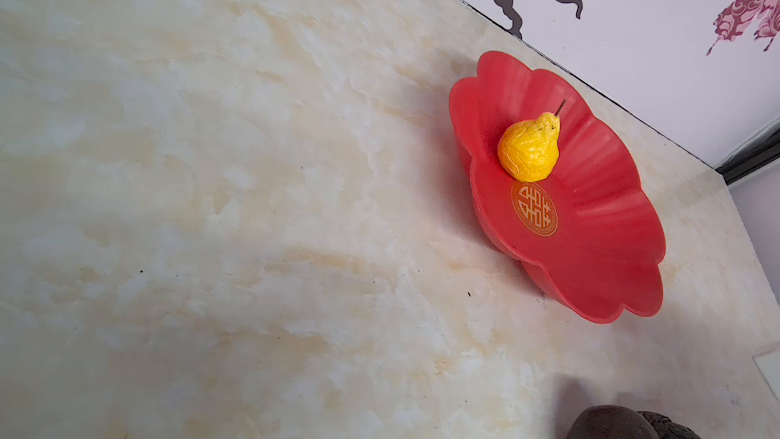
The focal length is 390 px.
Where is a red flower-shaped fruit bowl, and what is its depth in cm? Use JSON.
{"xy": [577, 223], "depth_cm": 40.0}
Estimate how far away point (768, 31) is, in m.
0.575
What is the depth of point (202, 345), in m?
0.186
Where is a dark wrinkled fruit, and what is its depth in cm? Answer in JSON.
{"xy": [612, 431], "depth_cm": 24.8}
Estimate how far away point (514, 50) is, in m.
0.481
